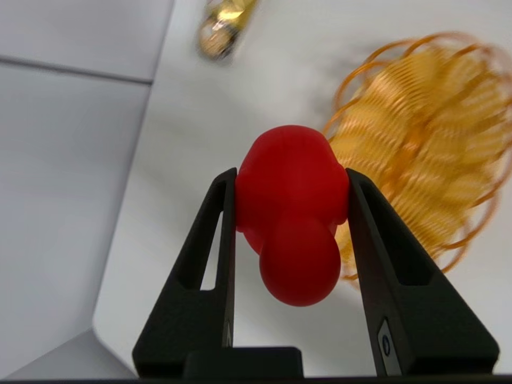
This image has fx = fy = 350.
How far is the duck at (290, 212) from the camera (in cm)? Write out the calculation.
True size: about 5.5 cm
Edge pixels: (284, 302), (296, 125)
Apparent size = sqrt((296 - 284)^2 + (302 - 125)^2) = 177 px
Distance = focal length * true size / apparent size = 350 * 5.5 / 177 = 10.9 cm
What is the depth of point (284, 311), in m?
0.358
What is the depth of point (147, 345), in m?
0.063
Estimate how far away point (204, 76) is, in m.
0.353
